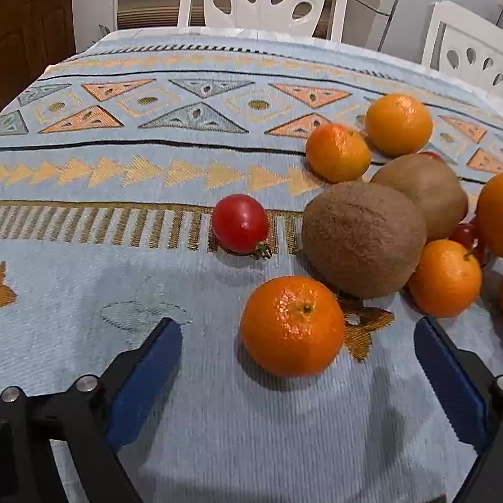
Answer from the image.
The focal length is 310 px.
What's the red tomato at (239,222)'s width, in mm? 28 mm.
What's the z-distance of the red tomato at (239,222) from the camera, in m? 0.144 m.
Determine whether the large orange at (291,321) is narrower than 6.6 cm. Yes.
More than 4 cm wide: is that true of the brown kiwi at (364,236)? Yes.
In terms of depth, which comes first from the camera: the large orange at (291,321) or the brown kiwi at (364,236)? The large orange.
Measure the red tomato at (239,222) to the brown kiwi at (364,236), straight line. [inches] 2.3 in.
